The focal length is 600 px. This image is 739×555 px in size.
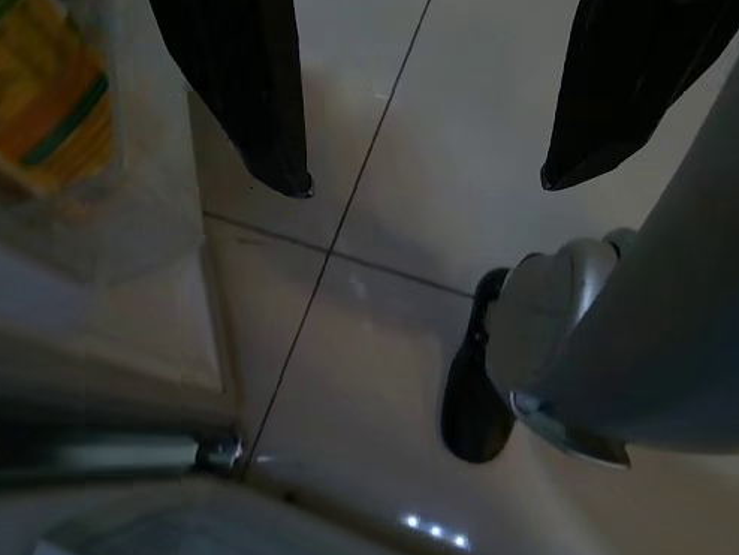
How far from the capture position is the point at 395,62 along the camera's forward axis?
2.112ft

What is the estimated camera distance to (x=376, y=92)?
2.101 ft

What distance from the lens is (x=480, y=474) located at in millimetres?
552

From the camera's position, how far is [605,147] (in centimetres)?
9.3

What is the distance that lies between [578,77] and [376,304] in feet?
1.648

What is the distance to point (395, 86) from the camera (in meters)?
0.639

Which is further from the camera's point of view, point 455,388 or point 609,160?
point 455,388

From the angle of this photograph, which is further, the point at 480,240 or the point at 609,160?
the point at 480,240

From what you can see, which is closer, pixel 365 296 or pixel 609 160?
pixel 609 160

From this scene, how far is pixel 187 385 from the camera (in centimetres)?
44.4

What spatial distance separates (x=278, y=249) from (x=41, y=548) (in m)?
0.379

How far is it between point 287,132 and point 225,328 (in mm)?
522

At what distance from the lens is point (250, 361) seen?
58.4 centimetres

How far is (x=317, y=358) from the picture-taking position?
584 mm

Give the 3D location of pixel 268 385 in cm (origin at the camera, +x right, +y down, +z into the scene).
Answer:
(-9.8, 10.4, 57.8)

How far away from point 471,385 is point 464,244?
0.467 feet

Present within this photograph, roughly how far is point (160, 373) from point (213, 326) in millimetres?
148

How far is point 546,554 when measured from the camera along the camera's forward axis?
53.0 centimetres

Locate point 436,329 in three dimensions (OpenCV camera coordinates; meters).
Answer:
(0.065, 0.051, 0.585)

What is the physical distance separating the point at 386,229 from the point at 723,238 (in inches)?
19.36

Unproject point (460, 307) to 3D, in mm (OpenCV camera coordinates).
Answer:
(89, 30, 588)
